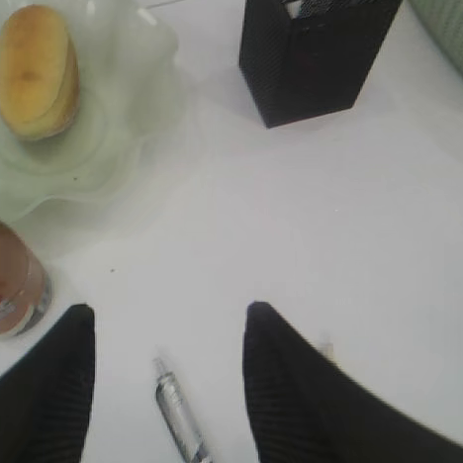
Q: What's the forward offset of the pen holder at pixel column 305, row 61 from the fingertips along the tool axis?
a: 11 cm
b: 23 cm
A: b
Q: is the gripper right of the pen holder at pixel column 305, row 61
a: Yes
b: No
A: b
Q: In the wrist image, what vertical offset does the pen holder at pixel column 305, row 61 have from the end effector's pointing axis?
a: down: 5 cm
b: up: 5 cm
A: b
